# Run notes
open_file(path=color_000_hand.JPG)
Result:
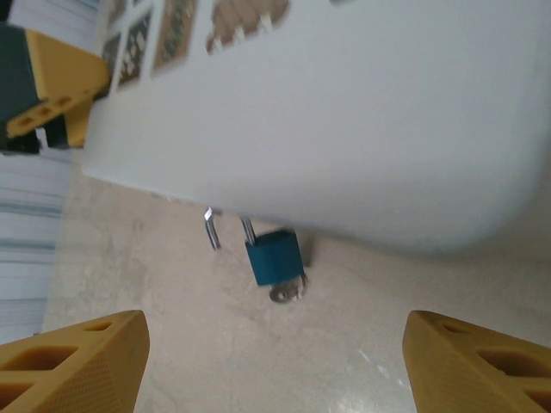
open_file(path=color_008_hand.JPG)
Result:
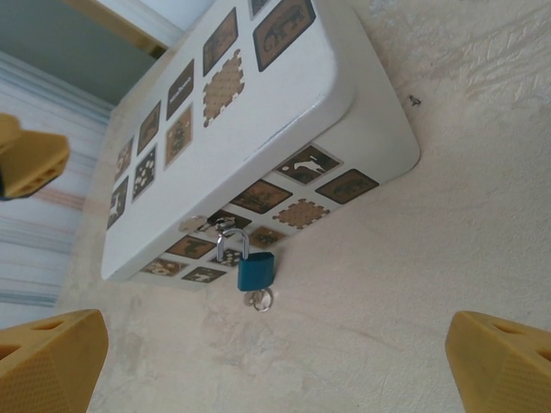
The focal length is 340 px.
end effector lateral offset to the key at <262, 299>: 1.1 centimetres to the left
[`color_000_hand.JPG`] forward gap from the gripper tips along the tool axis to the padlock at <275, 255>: 6.2 centimetres
